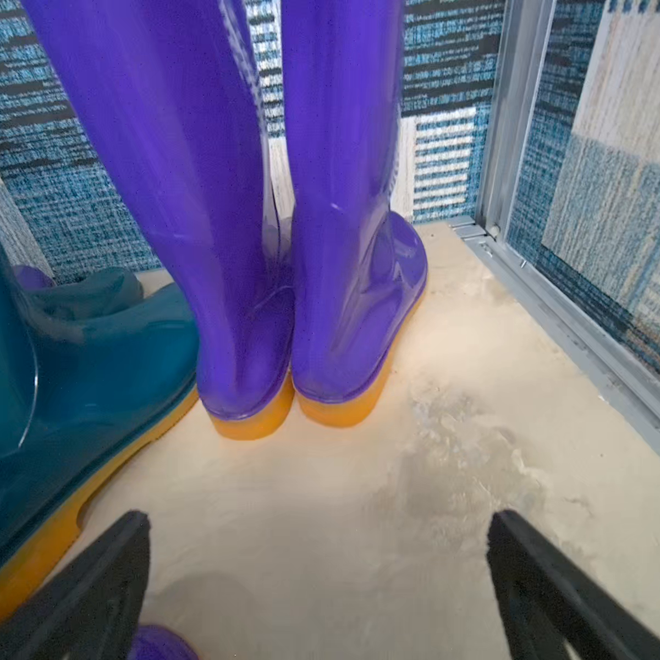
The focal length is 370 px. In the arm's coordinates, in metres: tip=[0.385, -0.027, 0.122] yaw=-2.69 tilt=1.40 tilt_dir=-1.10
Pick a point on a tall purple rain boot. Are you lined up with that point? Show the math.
Tall purple rain boot: pixel (154, 65)
Spot straight below the gripper: below the image
Error right in the image ≈ -0.039 m
Error up in the image ≈ 0.082 m
Image right, in the arm's axes = (cos(yaw), sin(yaw)) = (cos(-2.69), sin(-2.69)) = (-0.900, -0.436)
Image up, in the arm's axes = (-sin(yaw), cos(yaw)) = (0.436, -0.900)
Move = error right × image right + error up × image up = -0.039 × (-0.900, -0.436) + 0.082 × (0.436, -0.900) = (0.071, -0.057) m
Target = tip + move = (0.385, -0.027) + (0.071, -0.057) = (0.456, -0.084) m
Distance to move = √(0.071² + (-0.057)²) = 0.091 m
Lined up (within 0.02 m)? 0.091 ≥ 0.02, so no
